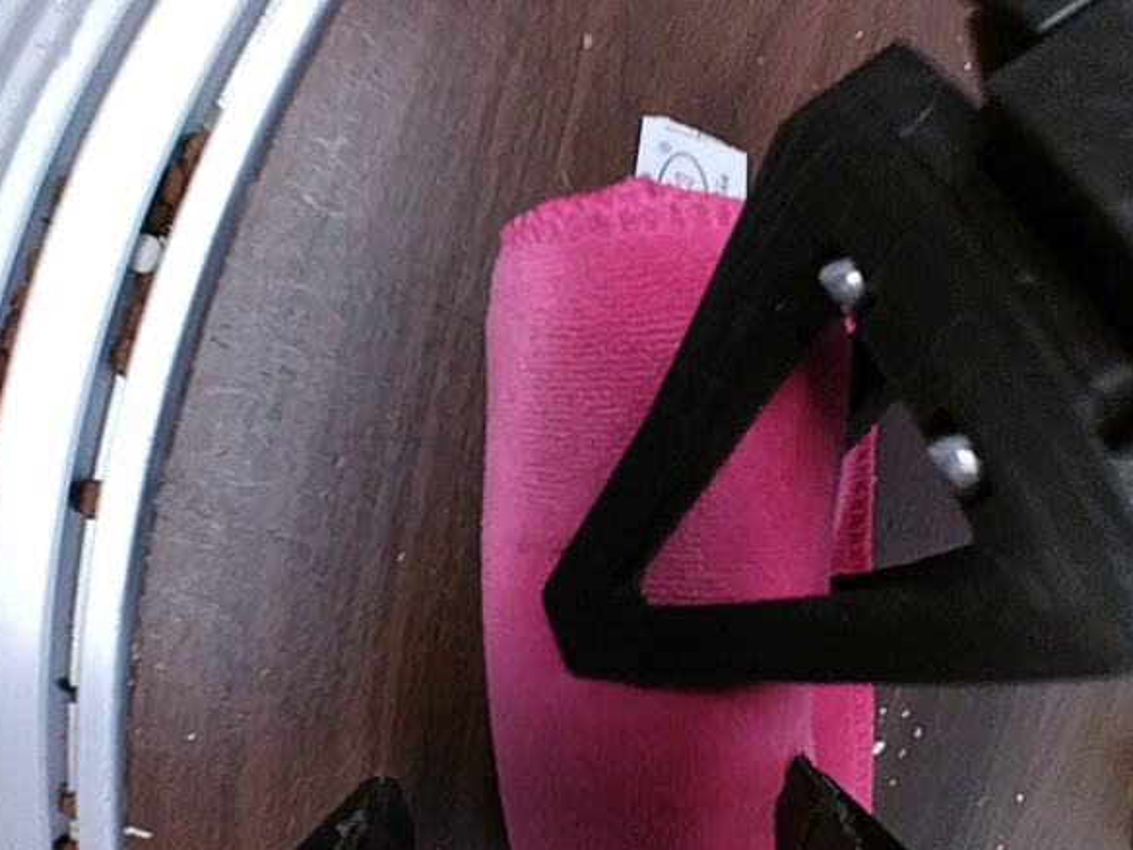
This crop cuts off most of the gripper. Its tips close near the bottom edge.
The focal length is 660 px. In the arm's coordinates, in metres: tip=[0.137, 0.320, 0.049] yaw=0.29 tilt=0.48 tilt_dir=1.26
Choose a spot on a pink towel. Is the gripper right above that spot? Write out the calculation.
Pink towel: at (639, 790)
Going straight down, the gripper lands at: (591, 805)
Error right in the image: about 0.006 m
Error up in the image: about 0.003 m
Image right, in the arm's axes = (cos(yaw), sin(yaw)) = (cos(0.29), sin(0.29)) = (0.958, 0.286)
Image up, in the arm's axes = (-sin(yaw), cos(yaw)) = (-0.286, 0.958)
Move = error right * image right + error up * image up = 0.006 * (0.958, 0.286) + 0.003 * (-0.286, 0.958) = (0.005, 0.005) m
Goal = tip + move = (0.137, 0.320) + (0.005, 0.005) = (0.142, 0.325) m
Distance to move = sqrt(0.005^2 + 0.005^2) = 0.007 m
Lined up (within 0.02 m)? 0.007 < 0.02, so yes
